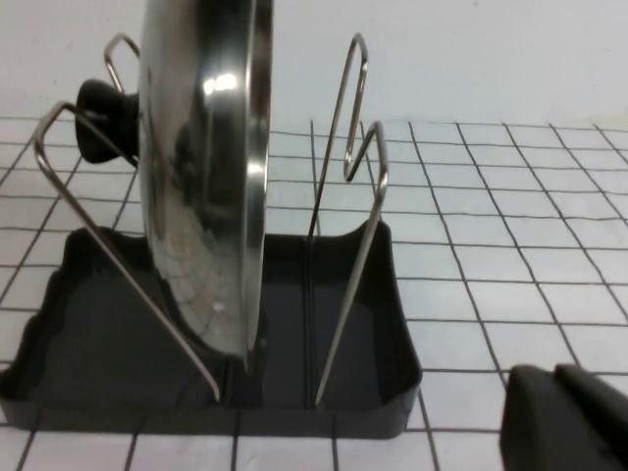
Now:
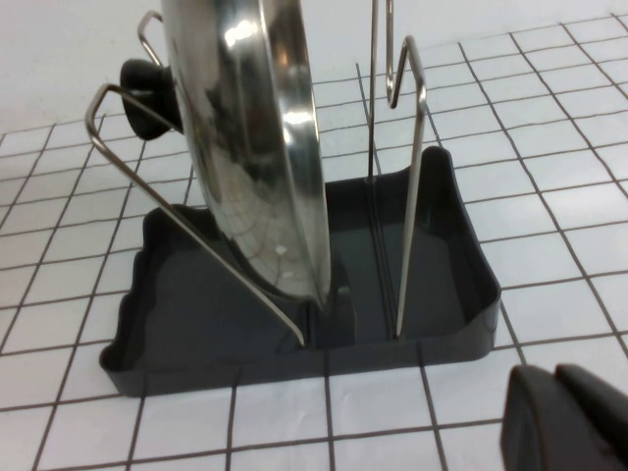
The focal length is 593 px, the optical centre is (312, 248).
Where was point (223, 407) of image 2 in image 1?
[119, 454]
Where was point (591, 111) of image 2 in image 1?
[520, 212]
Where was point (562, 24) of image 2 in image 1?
[505, 124]
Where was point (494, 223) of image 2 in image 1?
[419, 302]
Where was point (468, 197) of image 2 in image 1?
[399, 273]
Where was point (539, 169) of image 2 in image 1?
[467, 258]
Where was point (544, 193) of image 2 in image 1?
[469, 282]
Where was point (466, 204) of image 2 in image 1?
[397, 280]
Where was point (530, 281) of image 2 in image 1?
[447, 366]
